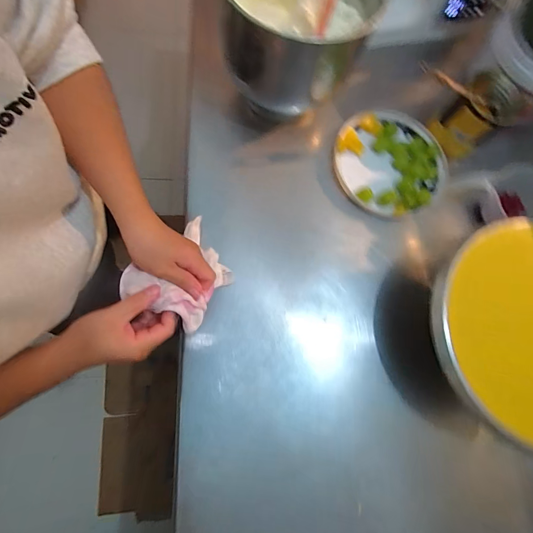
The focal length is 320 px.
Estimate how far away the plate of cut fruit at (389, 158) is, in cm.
58.5
